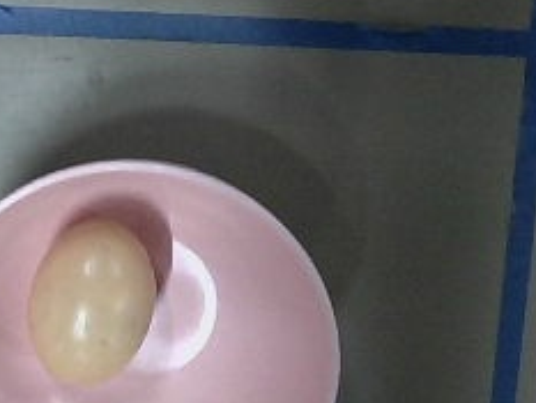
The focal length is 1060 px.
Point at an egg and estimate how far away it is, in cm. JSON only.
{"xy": [90, 300], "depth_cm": 35.4}
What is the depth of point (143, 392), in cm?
39.4
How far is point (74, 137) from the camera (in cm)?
38.1
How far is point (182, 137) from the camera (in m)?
0.382
